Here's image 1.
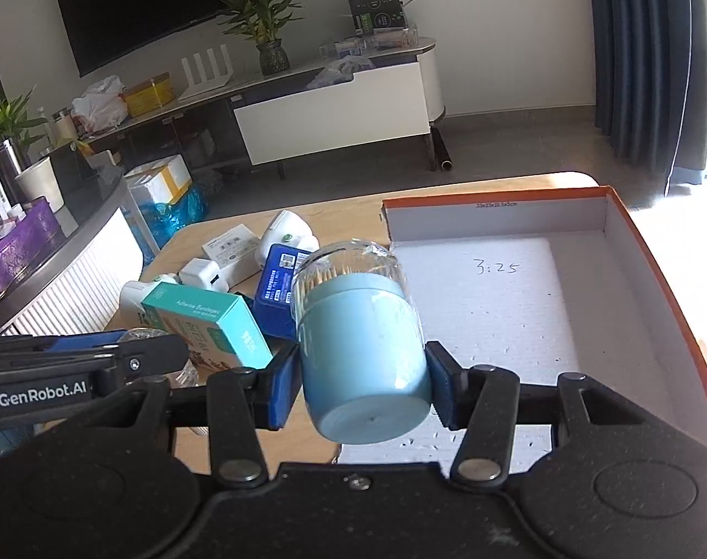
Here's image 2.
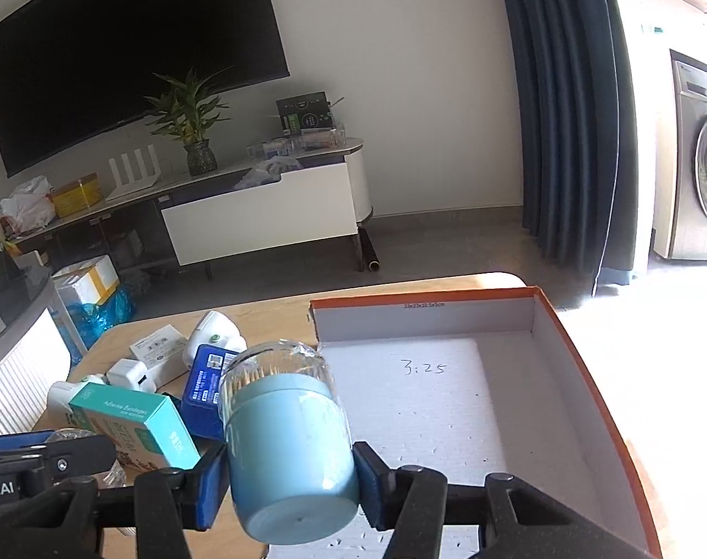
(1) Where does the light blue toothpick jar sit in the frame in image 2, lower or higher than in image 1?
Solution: Lower.
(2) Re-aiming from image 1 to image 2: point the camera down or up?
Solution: Up.
